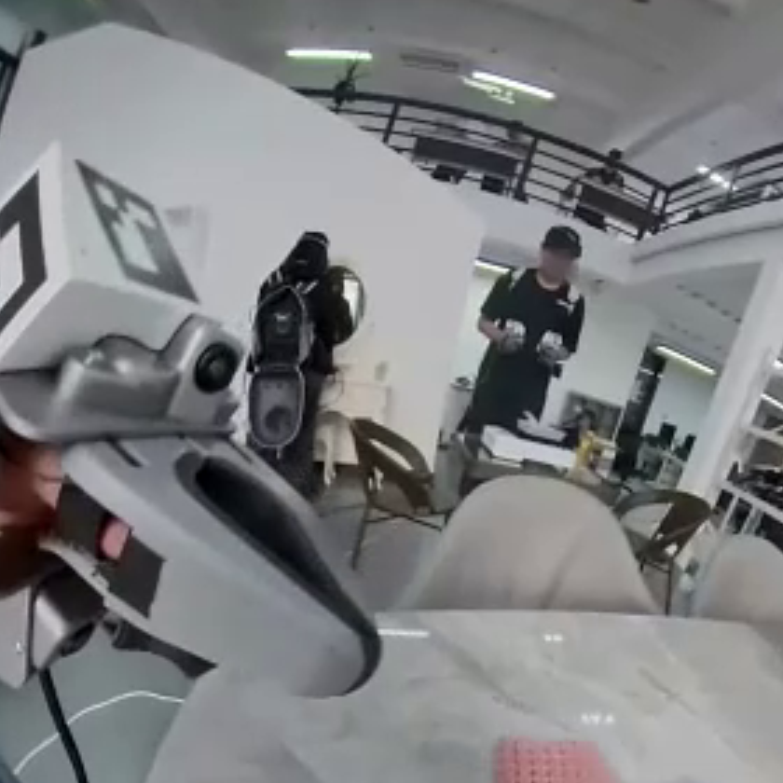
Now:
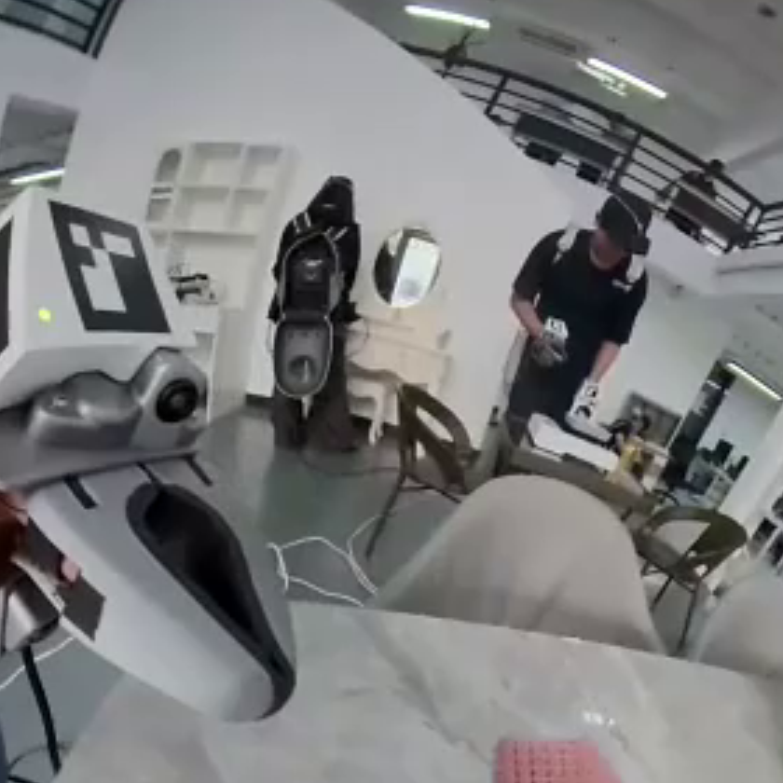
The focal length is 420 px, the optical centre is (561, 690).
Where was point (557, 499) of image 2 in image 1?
[543, 493]
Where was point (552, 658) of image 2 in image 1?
[581, 631]
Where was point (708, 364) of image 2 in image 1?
[639, 352]
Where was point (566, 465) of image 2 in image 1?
[528, 469]
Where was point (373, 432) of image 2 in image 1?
[326, 474]
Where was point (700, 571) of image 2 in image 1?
[671, 551]
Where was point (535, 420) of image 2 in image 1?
[488, 433]
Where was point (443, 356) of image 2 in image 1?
[382, 388]
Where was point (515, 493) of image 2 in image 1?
[503, 494]
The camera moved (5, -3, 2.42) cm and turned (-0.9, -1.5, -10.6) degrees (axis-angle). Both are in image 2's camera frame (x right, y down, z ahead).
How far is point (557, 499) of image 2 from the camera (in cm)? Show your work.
Same point in image 1: (543, 493)
Lens distortion: too large to triangulate
Depth by eye ~ 58.7 cm
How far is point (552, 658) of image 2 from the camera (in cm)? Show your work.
Same point in image 1: (581, 631)
Lens distortion: small
Corrected for the turn = (581, 631) rotated by (0.9, 1.5, 10.6) degrees = (603, 630)
Shift in x = 603 - 552 = 51 px
Pixels from centre = 603 - 561 = 42 px
Depth = (focal length * move right - pixels from centre * move ahead) / shift = (420 * 5 - 42 * 2.42) / 51 = (2100 - 101.64) / 51 = 1998.36 / 51 = 39.2 cm
